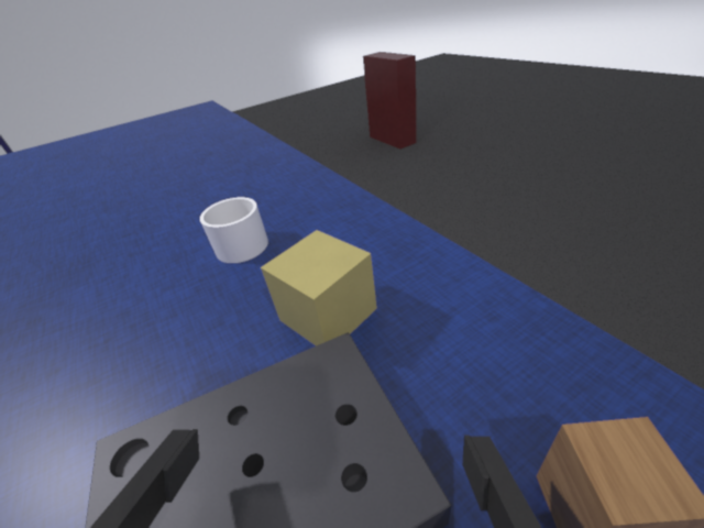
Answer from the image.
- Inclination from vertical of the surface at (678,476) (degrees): 90
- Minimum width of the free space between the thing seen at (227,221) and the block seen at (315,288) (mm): 73
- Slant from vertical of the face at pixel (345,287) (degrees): 0
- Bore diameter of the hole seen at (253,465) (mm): 9
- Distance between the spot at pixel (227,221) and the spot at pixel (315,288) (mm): 160
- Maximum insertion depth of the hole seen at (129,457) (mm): 5
